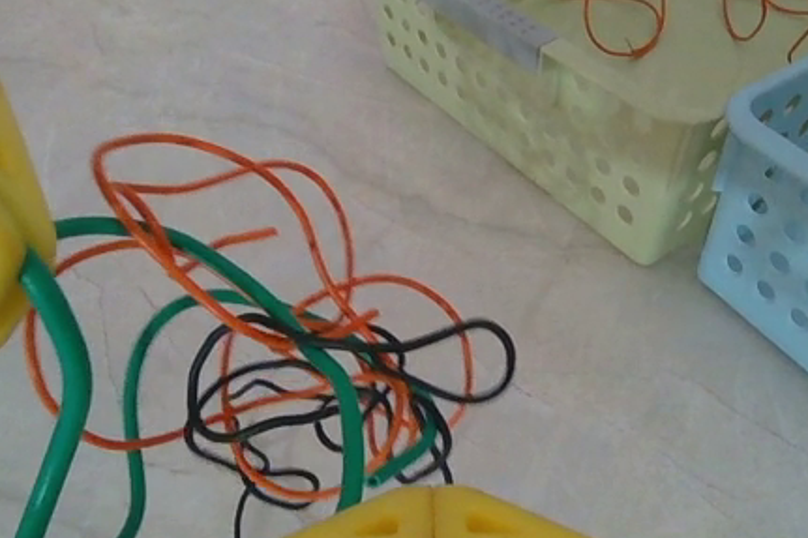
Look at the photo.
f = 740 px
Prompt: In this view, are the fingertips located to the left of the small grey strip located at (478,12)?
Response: yes

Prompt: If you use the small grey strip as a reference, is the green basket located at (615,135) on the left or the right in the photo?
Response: right

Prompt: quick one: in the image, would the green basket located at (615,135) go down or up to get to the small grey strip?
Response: up

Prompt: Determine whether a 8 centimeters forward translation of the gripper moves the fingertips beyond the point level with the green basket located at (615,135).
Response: no

